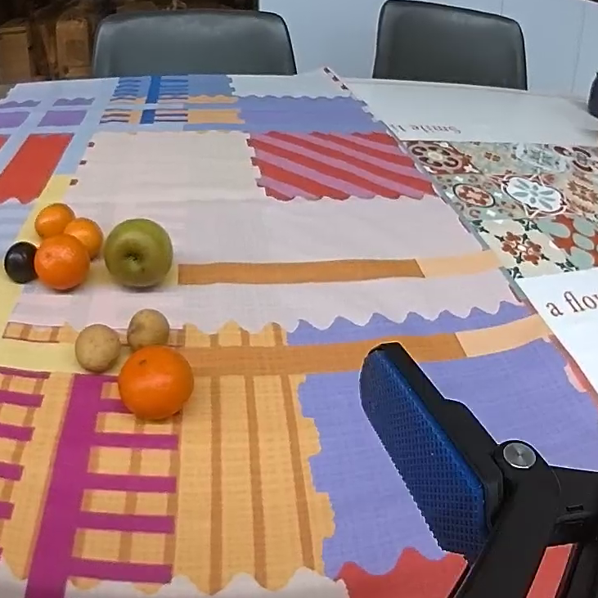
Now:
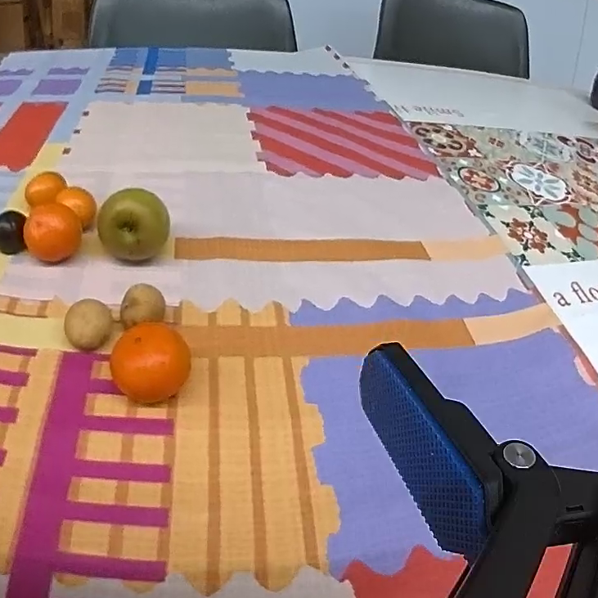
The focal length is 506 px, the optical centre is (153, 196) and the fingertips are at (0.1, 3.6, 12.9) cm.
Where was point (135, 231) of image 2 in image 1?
[140, 259]
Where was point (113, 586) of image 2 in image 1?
[123, 589]
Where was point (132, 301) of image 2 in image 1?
[137, 326]
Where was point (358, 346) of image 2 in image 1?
[353, 361]
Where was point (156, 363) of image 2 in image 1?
[159, 383]
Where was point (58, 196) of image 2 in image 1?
[66, 228]
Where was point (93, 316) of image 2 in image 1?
[101, 340]
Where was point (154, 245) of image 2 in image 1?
[158, 273]
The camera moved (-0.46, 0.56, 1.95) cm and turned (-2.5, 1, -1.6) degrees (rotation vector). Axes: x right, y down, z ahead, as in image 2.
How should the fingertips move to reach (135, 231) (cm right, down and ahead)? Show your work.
Match in image 1: (140, 259)
Lens distortion: small
Corrected for the turn = (140, 259) rotated by (2.5, -1, 1.6) degrees = (130, 236)
Parallax in x = 130 - 135 = -5 px, too small to triangulate
Depth ≈ 32.3 cm
Right of the camera = (x - centre x) · depth / focal length = (135 - 153) · 32.3 / 506 = -1.1 cm
Down from the camera = (y - centre y) · depth / focal length = (231 - 196) · 32.3 / 506 = 2.2 cm
From the fingertips = (right, down, depth) - fingertips = (-1.1, 2.2, 32.3) - (0.1, 3.6, 12.9) = (-1.2, -1.4, 19.4) cm
If I closed now, would that point be between the fingertips? no
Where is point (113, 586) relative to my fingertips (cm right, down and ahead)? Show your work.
Match in image 1: (123, 589)
Lens distortion: too large to triangulate
Depth ≈ 15.8 cm
Right of the camera ≈ -1.6 cm
Down from the camera ≈ 15.7 cm
From the fingertips = (right, down, depth) - fingertips = (-1.6, 15.7, 15.8) - (0.1, 3.6, 12.9) = (-1.7, 12.1, 2.9) cm
If I closed now, would that point be between the fingertips? no
